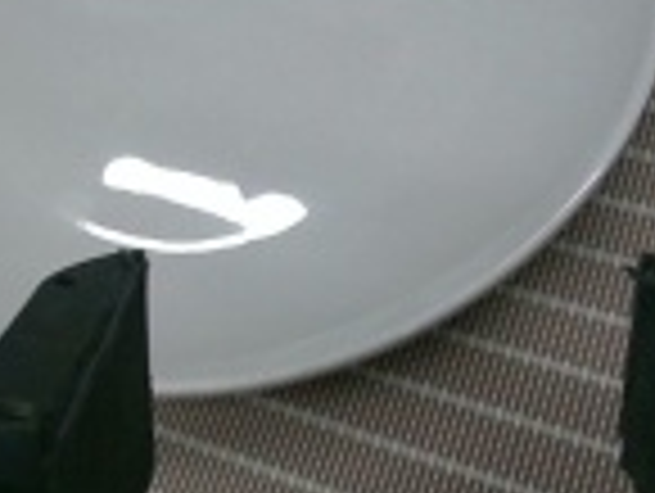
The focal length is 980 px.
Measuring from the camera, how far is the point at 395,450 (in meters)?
0.19

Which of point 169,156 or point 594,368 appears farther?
point 169,156

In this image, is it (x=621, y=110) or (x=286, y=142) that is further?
(x=286, y=142)

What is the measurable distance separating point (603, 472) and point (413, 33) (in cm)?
10.6

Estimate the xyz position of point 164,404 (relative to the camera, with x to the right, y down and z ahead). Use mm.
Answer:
(-34, 33, 204)

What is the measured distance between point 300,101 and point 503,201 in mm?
56

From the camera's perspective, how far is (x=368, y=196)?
211mm

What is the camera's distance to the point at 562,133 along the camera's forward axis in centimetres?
19.9

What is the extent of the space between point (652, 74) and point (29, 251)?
5.37 inches

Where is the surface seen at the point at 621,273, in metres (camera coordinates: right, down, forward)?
(0.059, 0.006, 0.199)

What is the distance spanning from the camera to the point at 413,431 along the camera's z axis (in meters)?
0.19

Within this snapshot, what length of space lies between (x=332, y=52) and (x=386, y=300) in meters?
0.07

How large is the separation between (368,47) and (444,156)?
1.42 inches

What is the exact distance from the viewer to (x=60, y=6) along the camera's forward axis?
0.837 feet

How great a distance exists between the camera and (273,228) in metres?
0.21

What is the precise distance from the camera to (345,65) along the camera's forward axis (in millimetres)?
228

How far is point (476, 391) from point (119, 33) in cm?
12.8

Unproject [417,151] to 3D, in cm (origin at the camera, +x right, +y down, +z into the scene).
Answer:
(1.9, -2.0, 21.3)

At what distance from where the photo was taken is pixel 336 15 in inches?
9.24

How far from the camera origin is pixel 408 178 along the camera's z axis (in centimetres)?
21.0

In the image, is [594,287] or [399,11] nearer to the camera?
[594,287]
